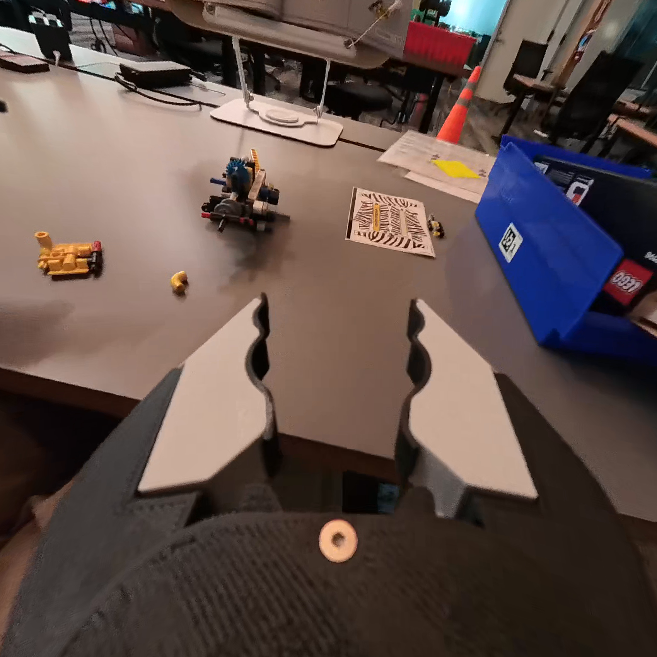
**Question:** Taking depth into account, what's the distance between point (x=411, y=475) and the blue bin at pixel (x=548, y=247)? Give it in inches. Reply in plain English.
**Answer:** 11.6 inches or so.

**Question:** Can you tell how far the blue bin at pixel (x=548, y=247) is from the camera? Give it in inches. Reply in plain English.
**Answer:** Roughly 10.9 inches.

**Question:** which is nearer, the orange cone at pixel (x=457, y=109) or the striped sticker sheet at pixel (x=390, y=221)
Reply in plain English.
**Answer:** The striped sticker sheet, it seems.

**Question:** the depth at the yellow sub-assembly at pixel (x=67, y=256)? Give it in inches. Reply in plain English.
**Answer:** 9.8 inches from the camera.

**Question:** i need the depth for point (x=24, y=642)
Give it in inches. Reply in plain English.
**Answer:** The depth is 1.8 inches.

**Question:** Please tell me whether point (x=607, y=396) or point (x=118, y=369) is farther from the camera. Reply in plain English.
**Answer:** Point (x=607, y=396), by depth.

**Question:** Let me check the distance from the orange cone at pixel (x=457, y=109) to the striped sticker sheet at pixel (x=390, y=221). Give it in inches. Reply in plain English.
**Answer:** Somewhere around 118.4 inches.

